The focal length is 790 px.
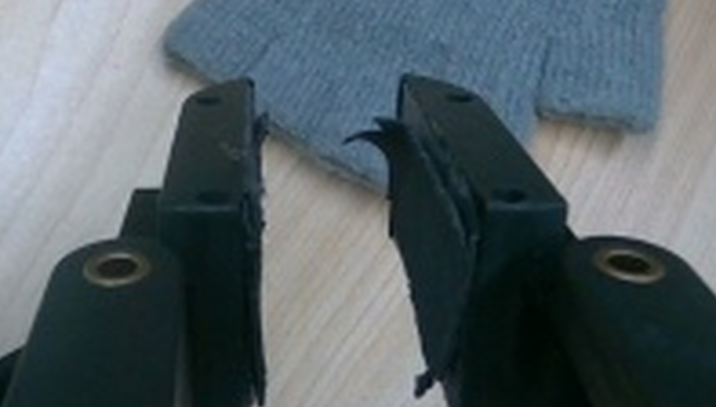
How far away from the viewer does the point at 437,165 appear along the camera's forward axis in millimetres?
94

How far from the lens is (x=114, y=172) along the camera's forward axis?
7.13 inches

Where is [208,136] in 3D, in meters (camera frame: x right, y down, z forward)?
(-0.018, -0.008, 0.092)

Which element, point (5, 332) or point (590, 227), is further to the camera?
point (590, 227)

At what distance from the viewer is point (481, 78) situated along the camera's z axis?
0.20 meters

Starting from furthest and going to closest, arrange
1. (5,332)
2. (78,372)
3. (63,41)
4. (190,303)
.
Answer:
(63,41), (5,332), (190,303), (78,372)

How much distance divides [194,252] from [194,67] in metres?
0.12

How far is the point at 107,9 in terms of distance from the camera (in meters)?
0.19

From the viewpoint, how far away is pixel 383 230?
187 mm

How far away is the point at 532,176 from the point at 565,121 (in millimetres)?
124

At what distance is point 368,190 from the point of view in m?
0.19

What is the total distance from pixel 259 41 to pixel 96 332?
137 mm

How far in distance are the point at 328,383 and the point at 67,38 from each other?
0.346ft

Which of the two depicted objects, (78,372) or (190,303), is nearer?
(78,372)

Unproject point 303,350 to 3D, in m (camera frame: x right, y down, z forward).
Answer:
(-0.013, 0.032, 0.176)

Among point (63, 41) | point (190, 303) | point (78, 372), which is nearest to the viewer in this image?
point (78, 372)

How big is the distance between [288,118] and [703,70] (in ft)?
0.37

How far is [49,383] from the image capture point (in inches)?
2.36

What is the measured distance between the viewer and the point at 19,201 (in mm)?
176

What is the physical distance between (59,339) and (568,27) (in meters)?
0.18

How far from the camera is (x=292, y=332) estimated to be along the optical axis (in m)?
0.18

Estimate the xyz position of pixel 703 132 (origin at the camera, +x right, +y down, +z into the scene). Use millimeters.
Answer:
(87, -18, 210)
